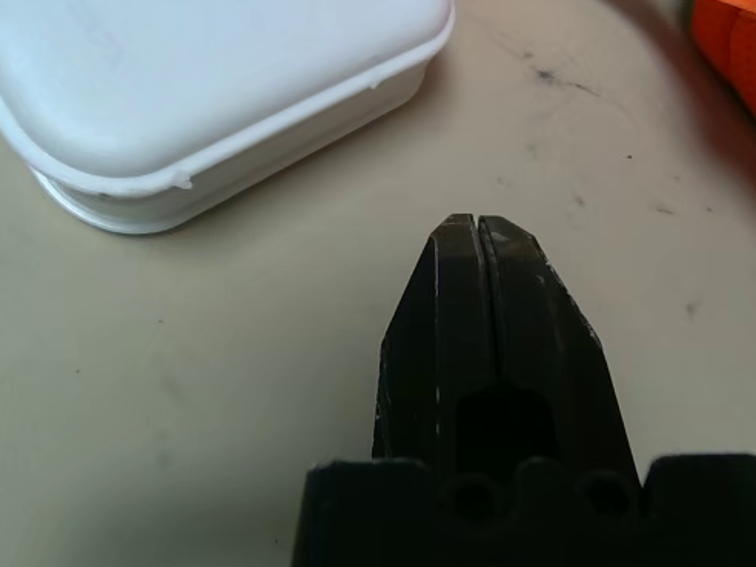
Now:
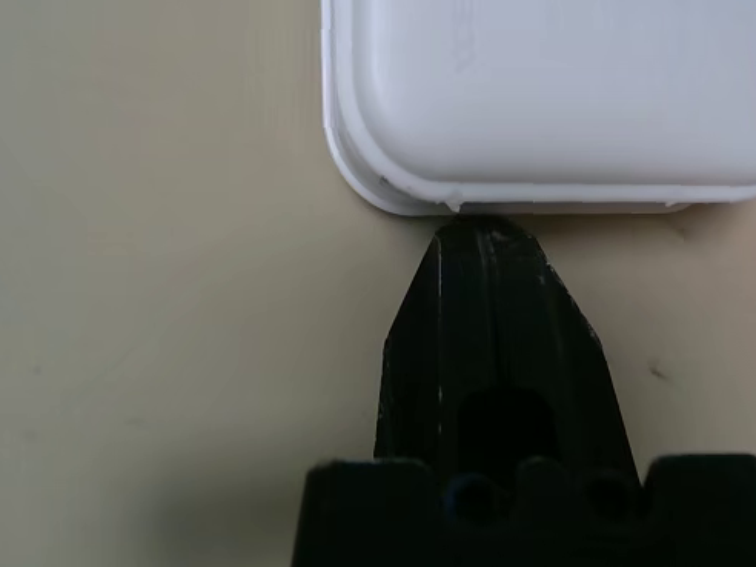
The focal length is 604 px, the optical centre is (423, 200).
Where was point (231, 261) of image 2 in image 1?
out of view
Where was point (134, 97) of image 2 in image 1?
out of view
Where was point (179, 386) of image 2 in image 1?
out of view
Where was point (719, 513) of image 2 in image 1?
on the gripper
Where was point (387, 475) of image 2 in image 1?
on the gripper
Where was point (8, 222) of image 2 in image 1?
out of view
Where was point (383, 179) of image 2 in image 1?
moved
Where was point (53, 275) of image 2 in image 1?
out of view
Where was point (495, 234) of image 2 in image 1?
on the gripper
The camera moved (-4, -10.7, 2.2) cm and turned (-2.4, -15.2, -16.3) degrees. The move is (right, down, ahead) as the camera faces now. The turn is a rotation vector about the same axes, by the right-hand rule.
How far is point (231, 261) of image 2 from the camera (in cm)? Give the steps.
Same point in image 1: out of view, so can't triangulate
Estimated depth ≈ 11.3 cm
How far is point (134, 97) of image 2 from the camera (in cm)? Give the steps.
Same point in image 1: out of view, so can't triangulate
Estimated depth ≈ 11.7 cm
